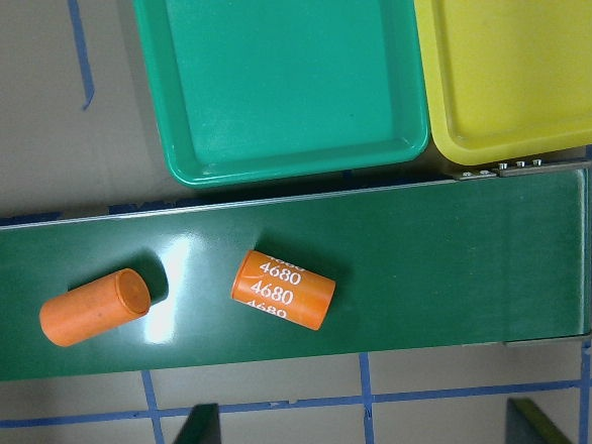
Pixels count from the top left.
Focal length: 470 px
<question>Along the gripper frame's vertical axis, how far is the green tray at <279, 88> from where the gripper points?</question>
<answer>up: 17.2 centimetres</answer>
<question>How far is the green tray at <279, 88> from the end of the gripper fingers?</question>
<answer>35.9 centimetres</answer>
